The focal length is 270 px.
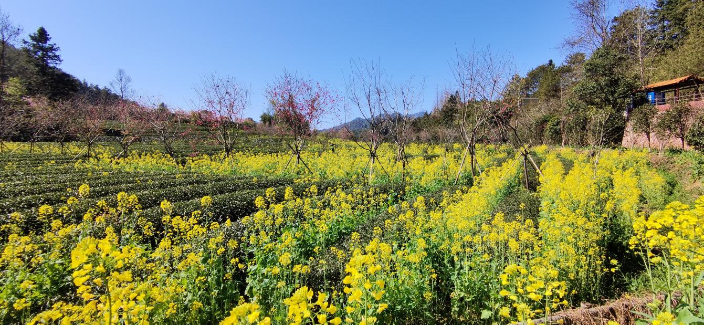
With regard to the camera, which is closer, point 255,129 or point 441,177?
point 441,177

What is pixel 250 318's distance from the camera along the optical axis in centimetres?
148

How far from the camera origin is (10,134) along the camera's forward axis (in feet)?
72.8

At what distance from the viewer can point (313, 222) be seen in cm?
548

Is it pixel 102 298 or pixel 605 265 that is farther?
pixel 605 265

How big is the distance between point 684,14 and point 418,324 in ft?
135

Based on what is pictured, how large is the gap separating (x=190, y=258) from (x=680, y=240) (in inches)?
187

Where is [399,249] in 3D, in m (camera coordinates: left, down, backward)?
(-0.80, 1.46, -4.50)

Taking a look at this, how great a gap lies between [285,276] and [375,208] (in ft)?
15.1

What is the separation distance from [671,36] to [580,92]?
51.2ft

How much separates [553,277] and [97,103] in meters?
40.4

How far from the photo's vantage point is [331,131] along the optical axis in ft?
130

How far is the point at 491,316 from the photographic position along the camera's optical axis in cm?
276

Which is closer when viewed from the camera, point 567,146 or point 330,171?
point 330,171

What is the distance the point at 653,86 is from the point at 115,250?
113 ft

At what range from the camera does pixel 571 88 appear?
915 inches

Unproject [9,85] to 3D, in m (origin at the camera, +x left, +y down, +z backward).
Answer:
(31.46, -7.05, -24.52)

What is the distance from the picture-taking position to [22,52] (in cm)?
3688

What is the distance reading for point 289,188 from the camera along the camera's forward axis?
6922mm

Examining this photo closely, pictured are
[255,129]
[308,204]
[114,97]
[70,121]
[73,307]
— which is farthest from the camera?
[114,97]

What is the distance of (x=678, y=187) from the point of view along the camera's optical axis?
9.28 metres

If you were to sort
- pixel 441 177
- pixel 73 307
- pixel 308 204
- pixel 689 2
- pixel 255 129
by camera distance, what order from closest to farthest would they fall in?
pixel 73 307 → pixel 308 204 → pixel 441 177 → pixel 689 2 → pixel 255 129

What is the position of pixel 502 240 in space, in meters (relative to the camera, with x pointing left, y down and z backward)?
(-1.89, 0.97, -3.35)
